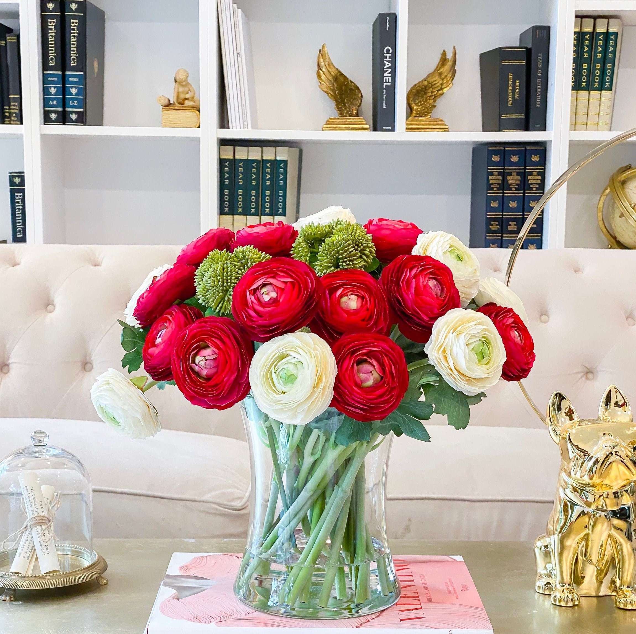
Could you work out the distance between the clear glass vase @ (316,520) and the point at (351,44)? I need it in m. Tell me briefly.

Looks like 1.77m.

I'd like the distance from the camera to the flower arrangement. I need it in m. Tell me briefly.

I'd say 1.17m.

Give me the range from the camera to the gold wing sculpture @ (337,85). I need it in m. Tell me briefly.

2.71m from the camera.

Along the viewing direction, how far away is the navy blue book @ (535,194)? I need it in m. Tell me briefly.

Its depth is about 2.67m.

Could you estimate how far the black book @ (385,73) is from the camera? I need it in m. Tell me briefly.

Its depth is about 2.63m.

